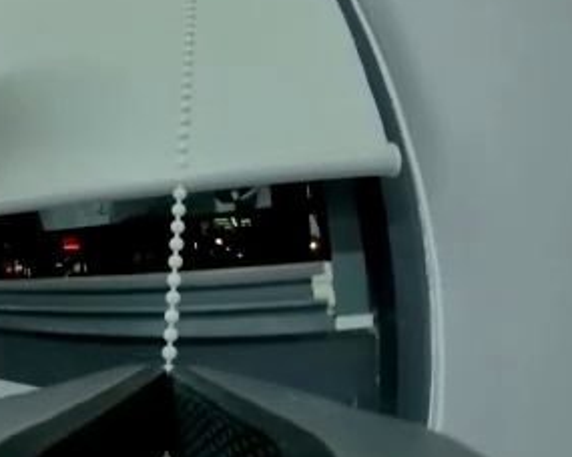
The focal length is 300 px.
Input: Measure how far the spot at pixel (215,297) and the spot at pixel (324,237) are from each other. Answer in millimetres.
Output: Approx. 114mm.
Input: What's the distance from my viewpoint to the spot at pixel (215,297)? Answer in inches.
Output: Approx. 10.6in.
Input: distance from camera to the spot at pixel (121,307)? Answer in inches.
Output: Approx. 10.1in.
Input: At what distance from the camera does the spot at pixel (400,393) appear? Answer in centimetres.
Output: Approx. 24.2cm.
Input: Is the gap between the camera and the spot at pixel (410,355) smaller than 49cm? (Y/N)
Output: Y.
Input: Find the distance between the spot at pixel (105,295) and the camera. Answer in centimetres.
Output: Approx. 25.8cm.
